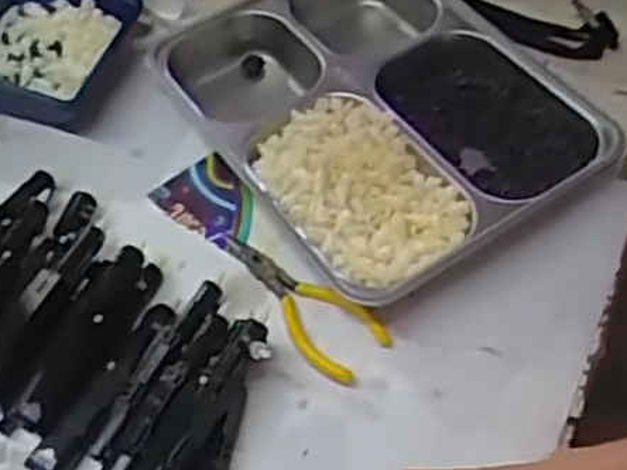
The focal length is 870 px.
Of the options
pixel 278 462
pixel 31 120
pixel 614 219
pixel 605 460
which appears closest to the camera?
pixel 605 460

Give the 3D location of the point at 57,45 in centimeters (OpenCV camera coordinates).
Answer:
(-18.4, -13.6, 62.1)

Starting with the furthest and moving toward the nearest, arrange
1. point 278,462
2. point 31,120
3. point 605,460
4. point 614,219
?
1. point 31,120
2. point 614,219
3. point 278,462
4. point 605,460

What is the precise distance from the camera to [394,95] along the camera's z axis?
2.030 feet

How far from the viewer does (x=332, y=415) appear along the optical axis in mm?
503

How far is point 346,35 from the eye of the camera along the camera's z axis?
0.683 meters

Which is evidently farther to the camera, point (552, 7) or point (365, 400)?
point (552, 7)

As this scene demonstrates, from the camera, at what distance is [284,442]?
49.6 centimetres

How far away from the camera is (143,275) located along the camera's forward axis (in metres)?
0.529

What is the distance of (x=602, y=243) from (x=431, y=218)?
111mm

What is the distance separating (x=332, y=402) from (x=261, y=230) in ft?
0.396

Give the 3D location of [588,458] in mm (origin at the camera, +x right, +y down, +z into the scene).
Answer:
(135, 110, 434)

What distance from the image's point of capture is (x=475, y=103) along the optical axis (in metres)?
0.606

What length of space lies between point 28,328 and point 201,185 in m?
0.141

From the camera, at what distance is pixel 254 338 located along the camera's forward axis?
482mm

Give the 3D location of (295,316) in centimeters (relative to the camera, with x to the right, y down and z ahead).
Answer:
(-1.1, 4.9, 52.5)

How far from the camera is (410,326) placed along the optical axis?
20.28 inches

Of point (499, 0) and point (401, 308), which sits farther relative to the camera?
point (499, 0)

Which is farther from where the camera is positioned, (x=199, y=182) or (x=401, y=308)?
(x=199, y=182)

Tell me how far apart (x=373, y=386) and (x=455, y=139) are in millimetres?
187

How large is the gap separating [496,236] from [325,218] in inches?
4.05

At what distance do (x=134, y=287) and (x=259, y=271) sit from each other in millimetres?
76

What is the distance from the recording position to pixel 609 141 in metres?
0.547
